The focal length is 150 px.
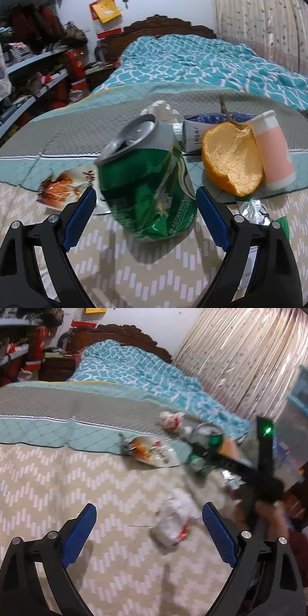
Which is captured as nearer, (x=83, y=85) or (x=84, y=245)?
(x=84, y=245)

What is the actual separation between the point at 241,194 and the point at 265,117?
0.281 ft

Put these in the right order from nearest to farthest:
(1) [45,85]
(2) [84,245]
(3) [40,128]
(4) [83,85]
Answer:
1. (2) [84,245]
2. (3) [40,128]
3. (1) [45,85]
4. (4) [83,85]

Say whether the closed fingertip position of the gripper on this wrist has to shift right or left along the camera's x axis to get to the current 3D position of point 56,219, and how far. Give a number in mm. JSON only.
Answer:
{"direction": "left", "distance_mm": 46}

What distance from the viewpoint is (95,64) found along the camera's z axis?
1.619 metres

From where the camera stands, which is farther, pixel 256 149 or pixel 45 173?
pixel 45 173

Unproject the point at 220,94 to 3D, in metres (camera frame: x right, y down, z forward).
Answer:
(0.188, -0.165, 0.352)

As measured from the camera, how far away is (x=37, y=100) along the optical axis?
97.7 centimetres

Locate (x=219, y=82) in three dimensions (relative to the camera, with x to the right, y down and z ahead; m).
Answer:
(0.226, -0.243, 0.419)

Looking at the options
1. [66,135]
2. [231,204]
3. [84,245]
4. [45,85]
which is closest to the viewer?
[84,245]

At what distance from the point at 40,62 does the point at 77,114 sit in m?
1.448

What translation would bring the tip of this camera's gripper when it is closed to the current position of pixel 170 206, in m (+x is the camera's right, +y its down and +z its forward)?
(0.019, 0.003, -0.028)

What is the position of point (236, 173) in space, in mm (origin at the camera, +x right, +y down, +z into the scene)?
(92, 21, 143)

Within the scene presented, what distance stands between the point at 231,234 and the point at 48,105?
5.553 ft

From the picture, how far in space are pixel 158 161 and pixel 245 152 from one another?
12.9 centimetres

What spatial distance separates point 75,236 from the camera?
0.065 m

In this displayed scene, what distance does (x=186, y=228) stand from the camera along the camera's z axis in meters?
0.124

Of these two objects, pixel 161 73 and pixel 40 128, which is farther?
pixel 161 73

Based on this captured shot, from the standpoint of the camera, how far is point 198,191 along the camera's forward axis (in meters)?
0.107

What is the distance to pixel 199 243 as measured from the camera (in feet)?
0.405

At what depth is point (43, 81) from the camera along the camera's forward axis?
1049 millimetres

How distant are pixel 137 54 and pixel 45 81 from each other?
1068mm

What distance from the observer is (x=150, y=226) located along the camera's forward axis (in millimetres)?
91

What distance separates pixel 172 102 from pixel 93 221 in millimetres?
317

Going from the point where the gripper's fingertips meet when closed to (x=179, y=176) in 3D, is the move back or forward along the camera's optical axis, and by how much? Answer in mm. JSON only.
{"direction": "back", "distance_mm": 25}

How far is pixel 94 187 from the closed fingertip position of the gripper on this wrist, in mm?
88

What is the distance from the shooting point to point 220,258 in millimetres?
107
